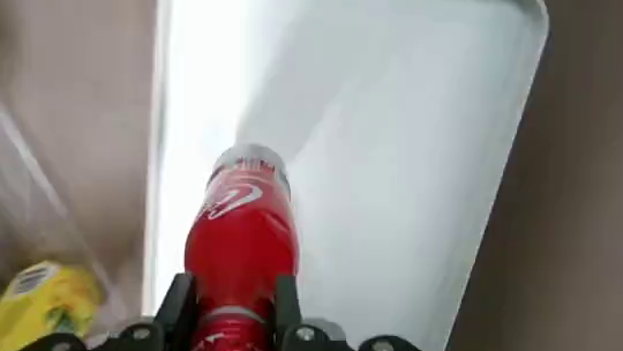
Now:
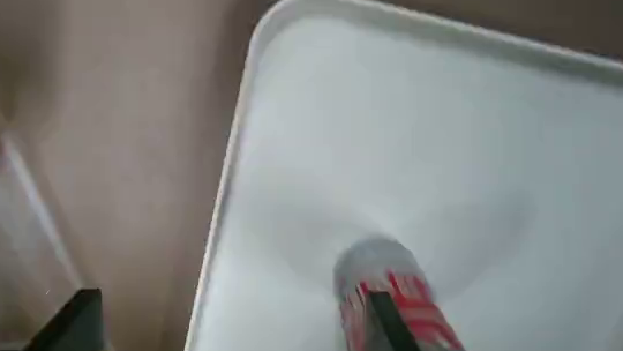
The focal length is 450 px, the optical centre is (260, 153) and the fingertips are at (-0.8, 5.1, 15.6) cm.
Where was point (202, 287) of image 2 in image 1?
[153, 196]
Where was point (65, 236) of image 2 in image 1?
[43, 164]
